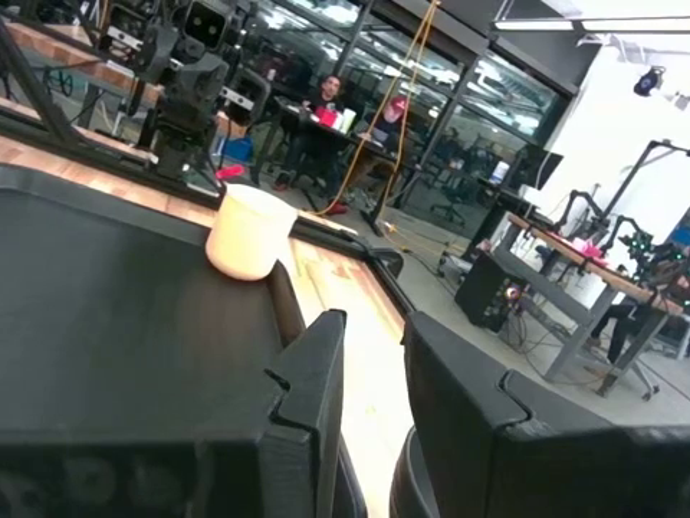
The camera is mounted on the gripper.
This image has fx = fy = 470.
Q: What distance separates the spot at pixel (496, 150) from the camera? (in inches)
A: 176.1 inches.
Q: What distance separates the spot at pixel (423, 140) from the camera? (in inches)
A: 163.7 inches.
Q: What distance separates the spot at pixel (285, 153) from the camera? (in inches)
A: 145.8 inches.
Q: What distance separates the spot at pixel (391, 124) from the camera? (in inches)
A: 145.7 inches.
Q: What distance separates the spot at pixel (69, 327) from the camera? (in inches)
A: 13.8 inches.
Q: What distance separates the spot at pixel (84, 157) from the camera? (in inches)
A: 25.4 inches.
